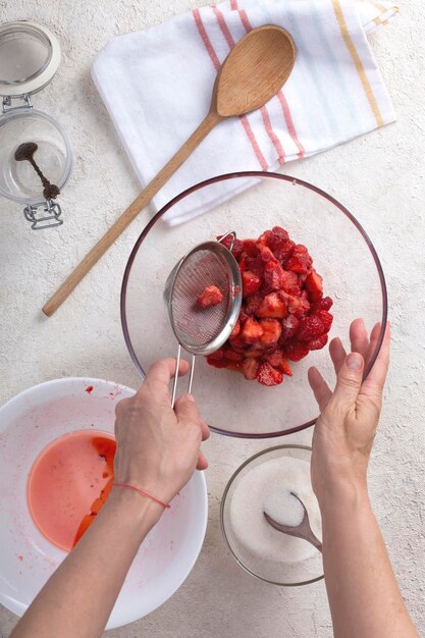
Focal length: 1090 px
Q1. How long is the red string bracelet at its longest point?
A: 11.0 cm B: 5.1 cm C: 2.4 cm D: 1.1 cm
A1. B

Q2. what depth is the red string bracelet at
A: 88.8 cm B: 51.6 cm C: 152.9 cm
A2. A

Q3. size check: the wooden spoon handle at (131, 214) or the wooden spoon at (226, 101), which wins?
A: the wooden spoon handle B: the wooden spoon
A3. B

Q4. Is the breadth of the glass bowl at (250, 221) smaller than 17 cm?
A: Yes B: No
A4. B

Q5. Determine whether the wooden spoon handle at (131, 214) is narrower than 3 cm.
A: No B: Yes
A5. B

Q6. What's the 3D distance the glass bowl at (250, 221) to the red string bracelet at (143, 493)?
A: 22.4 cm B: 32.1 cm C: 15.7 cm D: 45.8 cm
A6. B

